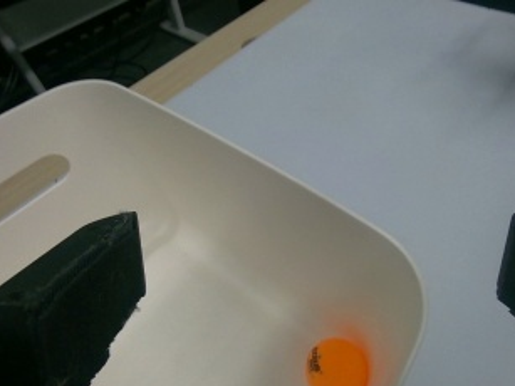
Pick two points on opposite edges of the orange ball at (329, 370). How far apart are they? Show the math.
Physical size: about 4.3 cm
Opposite edges: (306, 370), (368, 370)
Size in pixels = 368 - 306 = 62 px
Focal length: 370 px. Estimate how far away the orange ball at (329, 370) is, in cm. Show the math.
Depth = focal length * physical size / size in pixels = 370 * 4.3 / 62 = 25.7 cm
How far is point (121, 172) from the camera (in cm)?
29.7
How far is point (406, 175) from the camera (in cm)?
37.6
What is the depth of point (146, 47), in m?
1.967
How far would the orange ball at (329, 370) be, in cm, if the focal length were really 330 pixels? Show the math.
Depth = focal length * physical size / size in pixels = 330 * 4.3 / 62 = 22.9 cm
